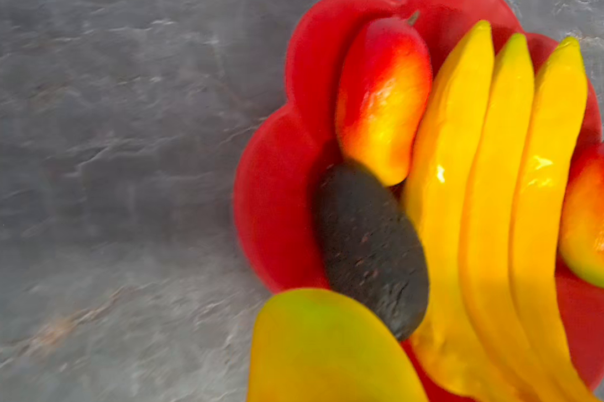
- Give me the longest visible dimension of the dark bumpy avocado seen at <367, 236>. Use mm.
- I'd guess 89 mm.
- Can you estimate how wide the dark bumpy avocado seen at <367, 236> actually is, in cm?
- I'd say 5.0 cm.
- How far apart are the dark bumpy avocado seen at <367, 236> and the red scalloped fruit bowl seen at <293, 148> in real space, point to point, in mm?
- ~55 mm
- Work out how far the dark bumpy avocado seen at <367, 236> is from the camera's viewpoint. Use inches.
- I'd say 7.2 in.
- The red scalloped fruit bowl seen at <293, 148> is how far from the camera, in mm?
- 187 mm.
